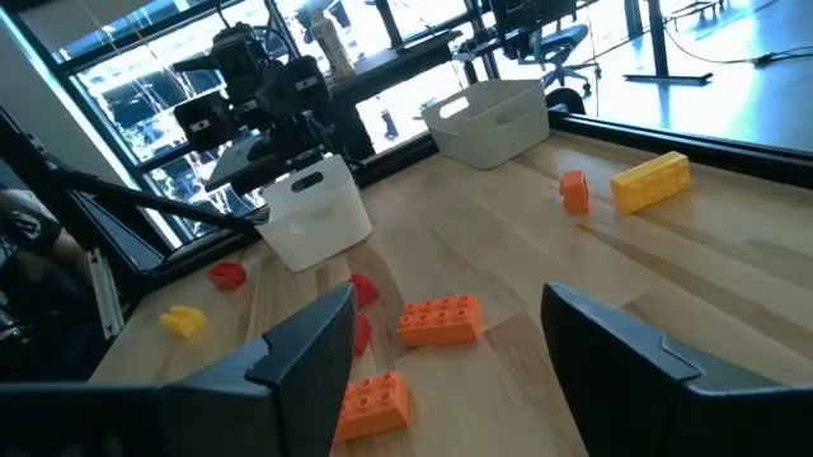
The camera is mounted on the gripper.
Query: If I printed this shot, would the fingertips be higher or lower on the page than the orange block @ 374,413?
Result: Higher.
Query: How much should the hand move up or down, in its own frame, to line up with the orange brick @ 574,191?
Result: Down by 5.1 cm.
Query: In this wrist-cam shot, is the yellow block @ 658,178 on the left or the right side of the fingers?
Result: Right.
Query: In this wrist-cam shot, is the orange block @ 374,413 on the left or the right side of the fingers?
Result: Left.
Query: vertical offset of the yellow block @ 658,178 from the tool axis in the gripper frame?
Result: Down by 3.0 cm.
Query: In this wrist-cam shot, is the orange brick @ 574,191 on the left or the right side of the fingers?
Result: Right.
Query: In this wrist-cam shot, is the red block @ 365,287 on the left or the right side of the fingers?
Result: Left.
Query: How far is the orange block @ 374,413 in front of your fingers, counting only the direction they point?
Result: Roughly 11.5 cm.
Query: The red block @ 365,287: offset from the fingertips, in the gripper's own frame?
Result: Left by 6.0 cm / down by 14.7 cm / forward by 27.7 cm.
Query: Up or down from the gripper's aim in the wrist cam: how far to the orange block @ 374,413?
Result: Down by 15.3 cm.
